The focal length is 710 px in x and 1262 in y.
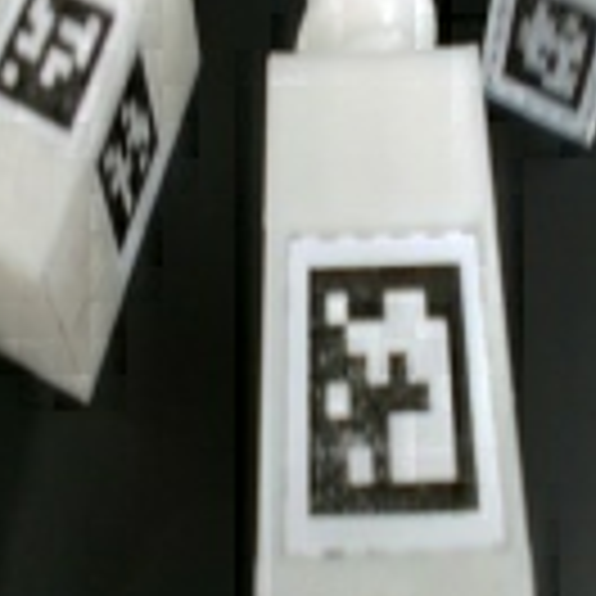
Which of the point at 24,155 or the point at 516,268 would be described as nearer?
the point at 24,155

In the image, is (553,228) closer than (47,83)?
No

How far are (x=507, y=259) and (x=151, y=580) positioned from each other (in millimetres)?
93

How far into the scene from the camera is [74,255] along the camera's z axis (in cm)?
14.8

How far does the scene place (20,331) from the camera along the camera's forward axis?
154 millimetres

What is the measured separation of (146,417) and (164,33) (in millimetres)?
50

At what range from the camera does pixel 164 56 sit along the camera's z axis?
6.78 inches

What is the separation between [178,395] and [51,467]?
1.10 inches

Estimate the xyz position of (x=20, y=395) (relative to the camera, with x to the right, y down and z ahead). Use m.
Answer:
(-0.062, 0.012, 0.165)

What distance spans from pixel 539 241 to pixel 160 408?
0.094 m

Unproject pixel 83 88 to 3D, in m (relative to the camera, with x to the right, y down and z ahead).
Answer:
(-0.044, -0.024, 0.152)

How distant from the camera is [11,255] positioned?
0.140 metres

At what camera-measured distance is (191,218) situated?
17.8 cm

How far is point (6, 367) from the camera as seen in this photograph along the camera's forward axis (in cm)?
16.7

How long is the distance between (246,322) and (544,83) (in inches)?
3.24

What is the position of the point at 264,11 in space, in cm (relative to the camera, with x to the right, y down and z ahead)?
(-0.9, -4.4, 19.8)

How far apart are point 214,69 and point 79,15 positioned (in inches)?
1.66

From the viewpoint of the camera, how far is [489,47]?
0.592 ft

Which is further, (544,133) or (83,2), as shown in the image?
(544,133)

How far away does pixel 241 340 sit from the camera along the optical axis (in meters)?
0.168

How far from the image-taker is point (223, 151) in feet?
0.604
